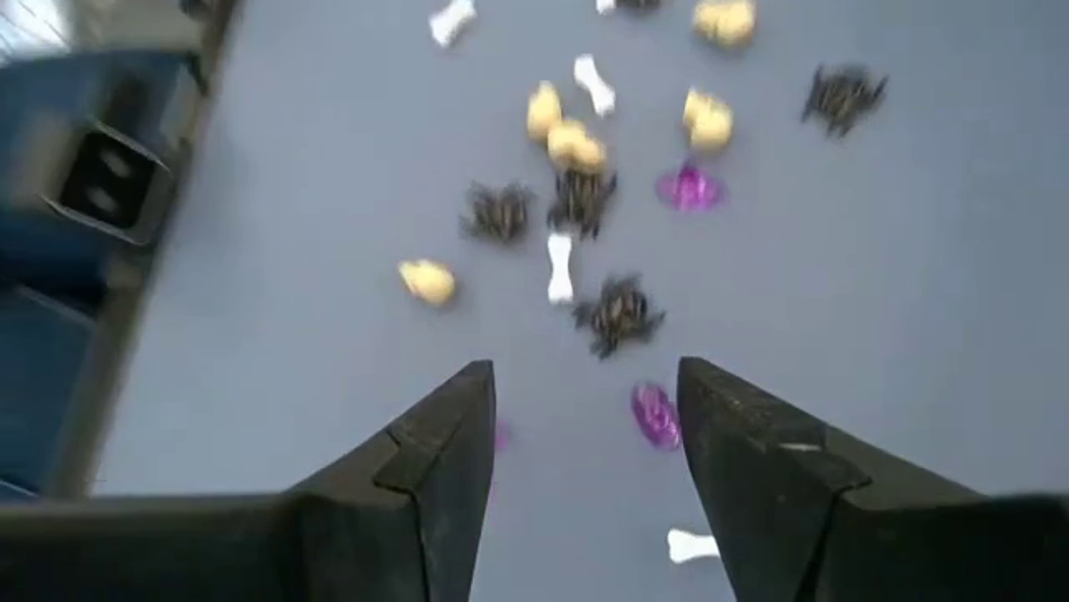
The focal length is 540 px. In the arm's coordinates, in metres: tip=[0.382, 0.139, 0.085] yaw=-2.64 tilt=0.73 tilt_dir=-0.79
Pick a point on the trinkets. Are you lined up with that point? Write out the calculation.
Trinkets: at (575, 199)
Where the gripper would land if lowered vertically: (623, 434)
Offset right in the picture ≈ -0.014 m
Offset up in the picture ≈ 0.091 m
Picture right, in the arm's axes = (cos(yaw), sin(yaw)) = (cos(-2.64), sin(-2.64)) = (-0.877, -0.481)
Picture up, in the arm's axes = (-sin(yaw), cos(yaw)) = (0.481, -0.877)
Move = offset right × picture right + offset up × picture up = -0.014 × (-0.877, -0.481) + 0.091 × (0.481, -0.877) = (0.056, -0.073) m
Goal = tip + move = (0.382, 0.139) + (0.056, -0.073) = (0.438, 0.066) m
Distance to move = √(0.056² + (-0.073)²) = 0.092 m
Lined up (within 0.02 m)? 0.092 ≥ 0.02, so no
